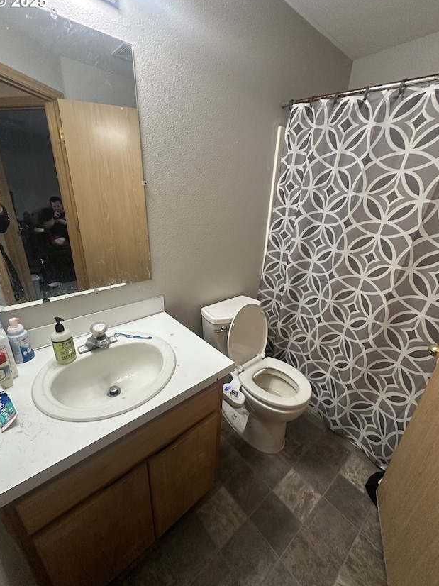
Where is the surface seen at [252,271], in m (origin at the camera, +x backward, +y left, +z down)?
(-1.75, -0.22, -0.15)

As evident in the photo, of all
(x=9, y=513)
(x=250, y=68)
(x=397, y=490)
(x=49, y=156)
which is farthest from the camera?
(x=250, y=68)

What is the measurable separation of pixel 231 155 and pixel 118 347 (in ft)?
3.61

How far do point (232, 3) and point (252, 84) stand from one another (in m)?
0.29

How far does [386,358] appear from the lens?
1.34 m

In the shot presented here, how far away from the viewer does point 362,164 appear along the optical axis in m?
1.24

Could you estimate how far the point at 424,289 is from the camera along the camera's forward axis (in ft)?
3.82

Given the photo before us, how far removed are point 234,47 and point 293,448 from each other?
212 centimetres

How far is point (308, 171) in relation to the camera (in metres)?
1.44

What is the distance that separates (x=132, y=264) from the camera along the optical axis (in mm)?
1150

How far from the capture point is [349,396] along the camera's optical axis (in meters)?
1.50

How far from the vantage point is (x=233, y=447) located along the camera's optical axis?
149 centimetres

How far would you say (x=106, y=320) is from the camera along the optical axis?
1.12 meters

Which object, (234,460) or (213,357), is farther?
(234,460)

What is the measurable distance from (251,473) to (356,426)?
2.26ft

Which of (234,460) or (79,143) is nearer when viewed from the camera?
(79,143)

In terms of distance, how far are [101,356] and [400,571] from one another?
1.33 m

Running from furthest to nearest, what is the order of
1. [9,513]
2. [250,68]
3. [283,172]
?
[283,172], [250,68], [9,513]

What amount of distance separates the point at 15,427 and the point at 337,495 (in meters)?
1.46

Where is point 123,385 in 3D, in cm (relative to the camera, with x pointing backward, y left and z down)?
(-101, 38, 37)

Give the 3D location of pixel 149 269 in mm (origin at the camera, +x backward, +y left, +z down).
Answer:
(-1212, 335, -111)

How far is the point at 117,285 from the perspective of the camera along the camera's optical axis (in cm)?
113

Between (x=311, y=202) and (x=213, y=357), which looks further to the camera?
(x=311, y=202)
